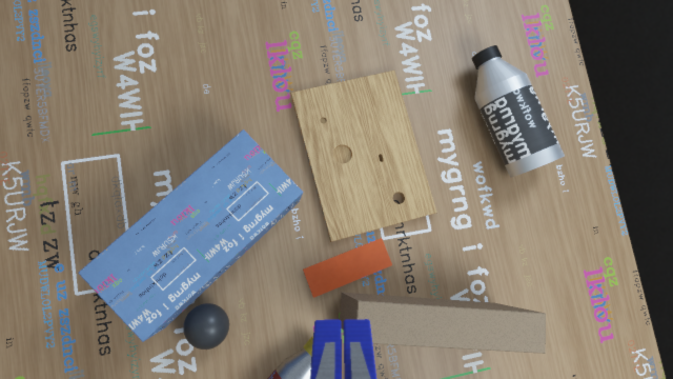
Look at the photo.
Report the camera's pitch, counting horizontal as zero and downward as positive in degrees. 79
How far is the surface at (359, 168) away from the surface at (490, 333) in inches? 8
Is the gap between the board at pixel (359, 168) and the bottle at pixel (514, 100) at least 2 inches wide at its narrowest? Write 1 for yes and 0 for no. 1
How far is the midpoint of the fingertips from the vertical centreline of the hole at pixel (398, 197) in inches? 5
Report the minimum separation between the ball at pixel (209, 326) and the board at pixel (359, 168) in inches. 5
